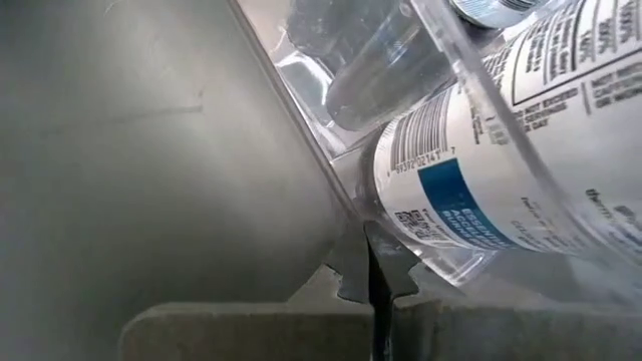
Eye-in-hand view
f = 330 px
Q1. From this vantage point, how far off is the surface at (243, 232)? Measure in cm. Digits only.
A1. 12.9

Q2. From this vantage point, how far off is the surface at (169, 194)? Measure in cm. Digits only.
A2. 12.2

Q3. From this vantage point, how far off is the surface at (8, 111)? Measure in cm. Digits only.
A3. 10.7

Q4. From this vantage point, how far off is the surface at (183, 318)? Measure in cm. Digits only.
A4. 3.4

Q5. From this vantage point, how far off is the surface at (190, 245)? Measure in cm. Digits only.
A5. 12.3

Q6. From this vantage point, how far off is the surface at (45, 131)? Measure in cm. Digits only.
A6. 11.1

